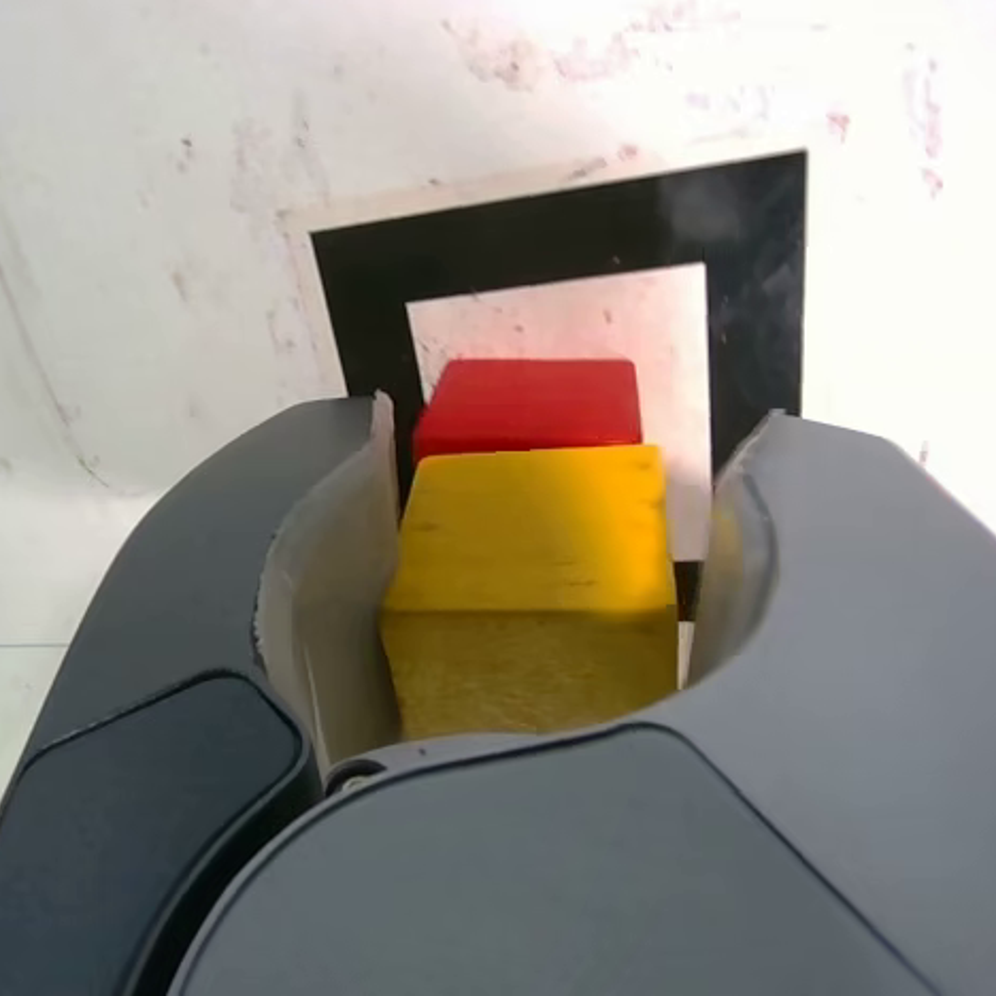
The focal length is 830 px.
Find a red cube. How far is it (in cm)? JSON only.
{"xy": [490, 405], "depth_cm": 15.9}
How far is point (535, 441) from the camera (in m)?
0.14
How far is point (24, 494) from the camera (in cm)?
23.2
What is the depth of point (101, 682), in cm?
7.7
